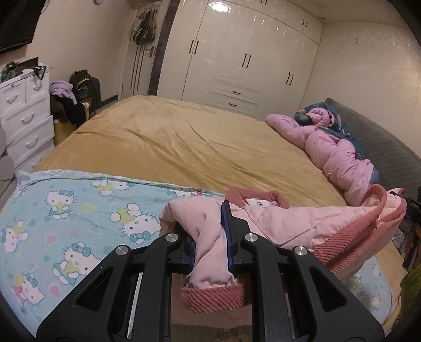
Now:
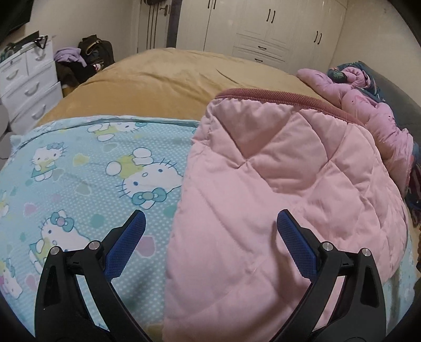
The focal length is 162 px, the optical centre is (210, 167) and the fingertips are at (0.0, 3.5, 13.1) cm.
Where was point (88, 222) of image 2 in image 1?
[101, 251]
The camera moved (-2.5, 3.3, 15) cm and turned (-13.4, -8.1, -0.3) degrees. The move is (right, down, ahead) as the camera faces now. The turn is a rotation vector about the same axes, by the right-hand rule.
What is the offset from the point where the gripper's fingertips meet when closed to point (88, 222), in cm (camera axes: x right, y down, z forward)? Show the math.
Same point in image 1: (101, 251)
Lens distortion: too large to triangulate
Depth by eye ≈ 16.2 cm
Right of the camera ≈ -16.4 cm
Down from the camera ≈ 7.4 cm
From the fingertips = (right, down, depth) - fingertips = (-16.4, 7.4, 16.2) - (0.0, 3.5, 13.1) = (-16.4, 3.9, 3.1) cm
If I closed now, would that point be between the fingertips? no
